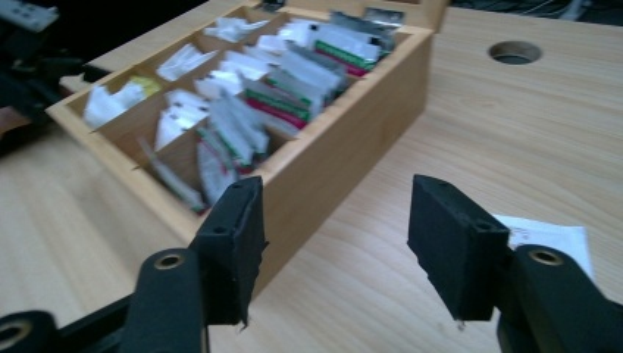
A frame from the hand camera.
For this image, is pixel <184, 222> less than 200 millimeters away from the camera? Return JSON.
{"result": true}
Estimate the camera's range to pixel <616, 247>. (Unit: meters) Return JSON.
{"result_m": 0.188}
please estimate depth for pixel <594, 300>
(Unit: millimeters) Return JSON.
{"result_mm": 54}
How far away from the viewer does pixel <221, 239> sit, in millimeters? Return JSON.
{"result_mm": 70}
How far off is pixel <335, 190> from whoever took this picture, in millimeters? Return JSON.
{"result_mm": 227}
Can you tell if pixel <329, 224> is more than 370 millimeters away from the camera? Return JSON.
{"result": false}
